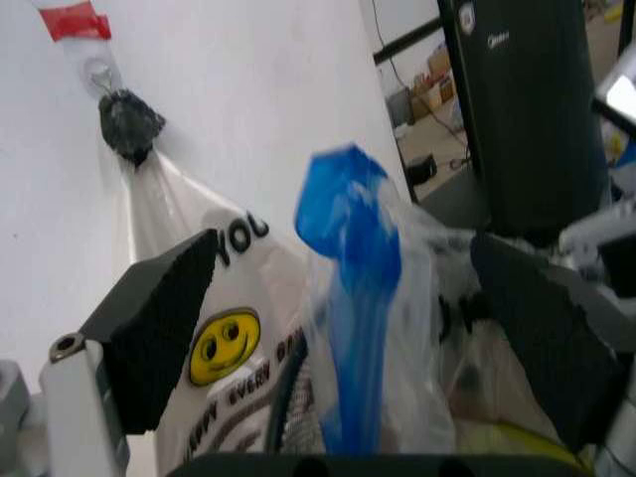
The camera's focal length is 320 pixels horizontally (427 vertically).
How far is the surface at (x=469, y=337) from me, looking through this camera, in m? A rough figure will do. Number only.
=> 0.23
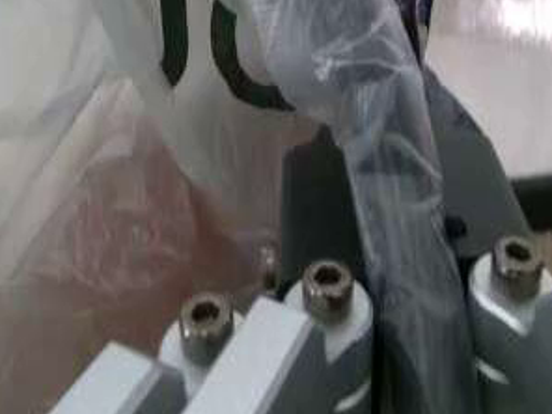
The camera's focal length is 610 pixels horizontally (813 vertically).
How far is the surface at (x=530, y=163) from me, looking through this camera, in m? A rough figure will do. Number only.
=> 0.51
